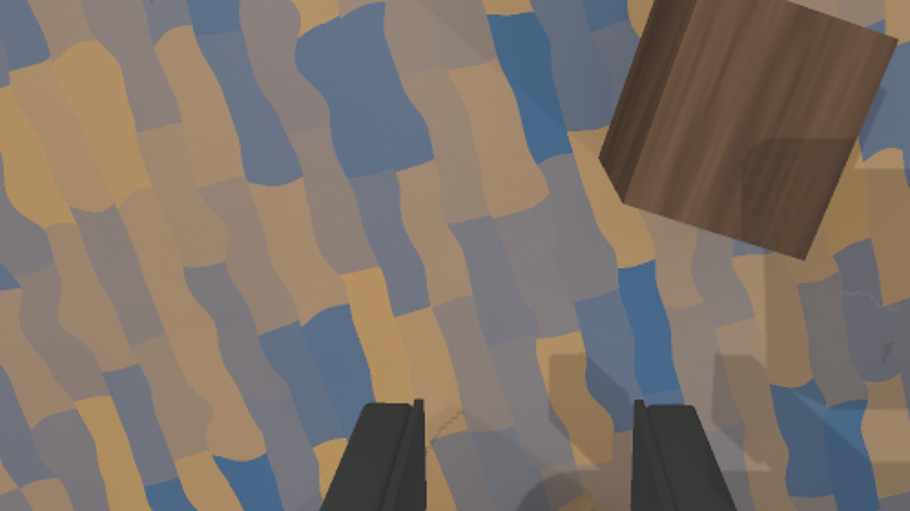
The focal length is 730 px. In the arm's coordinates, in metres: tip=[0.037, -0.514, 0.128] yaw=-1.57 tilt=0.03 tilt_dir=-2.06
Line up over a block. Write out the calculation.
Block: at (741, 112)
Going straight down, the gripper lands at: (522, 273)
Offset right in the picture ≈ 0.033 m
Offset up in the picture ≈ 0.039 m
Picture right, in the arm's axes = (cos(yaw), sin(yaw)) = (cos(-1.57), sin(-1.57)) = (0.001, -1.000)
Picture up, in the arm's axes = (-sin(yaw), cos(yaw)) = (1.000, 0.001)
Move = offset right × picture right + offset up × picture up = 0.033 × (0.001, -1.000) + 0.039 × (1.000, 0.001) = (0.039, -0.033) m
New position = tip + move = (0.037, -0.514) + (0.039, -0.033) = (0.076, -0.547) m
Distance to move = √(0.039² + (-0.033)²) = 0.051 m
Lined up before the move (within 0.02 m)? 0.051 ≥ 0.02, so no
